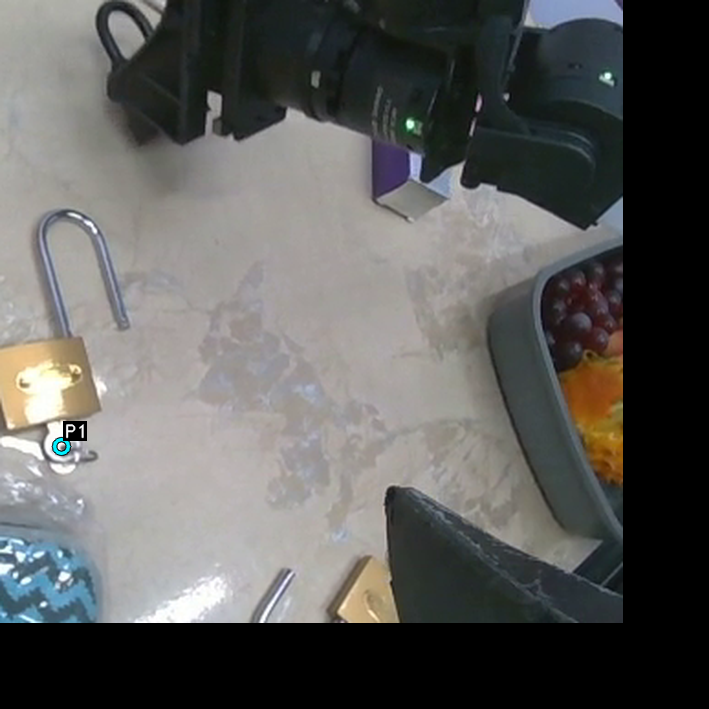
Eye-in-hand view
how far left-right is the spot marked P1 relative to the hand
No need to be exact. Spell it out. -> Left: eight centimetres
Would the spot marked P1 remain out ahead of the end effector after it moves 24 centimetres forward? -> No
